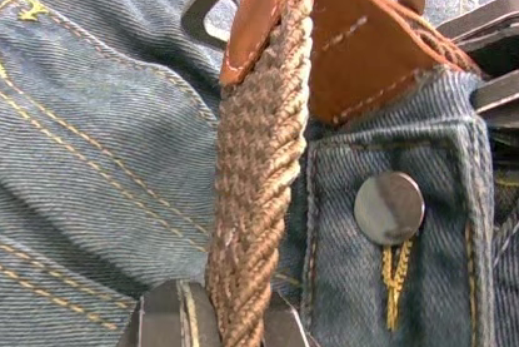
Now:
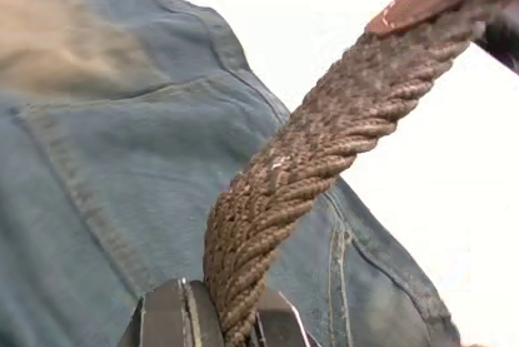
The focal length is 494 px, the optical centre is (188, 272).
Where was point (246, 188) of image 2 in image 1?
moved
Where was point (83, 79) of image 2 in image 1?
out of view
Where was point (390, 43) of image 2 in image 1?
moved
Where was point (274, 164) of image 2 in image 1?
moved
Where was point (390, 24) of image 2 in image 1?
moved
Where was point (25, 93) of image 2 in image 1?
out of view
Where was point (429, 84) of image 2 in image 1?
moved
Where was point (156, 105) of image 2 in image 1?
out of view
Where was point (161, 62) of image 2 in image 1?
out of view
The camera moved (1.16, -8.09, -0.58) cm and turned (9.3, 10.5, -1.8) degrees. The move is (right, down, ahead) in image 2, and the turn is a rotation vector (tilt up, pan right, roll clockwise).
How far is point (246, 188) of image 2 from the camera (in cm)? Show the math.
Same point in image 1: it moved, so can't triangulate
Depth by eye ~ 7.4 cm
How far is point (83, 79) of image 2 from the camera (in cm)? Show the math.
Same point in image 1: out of view, so can't triangulate
Depth by eye ~ 27.0 cm
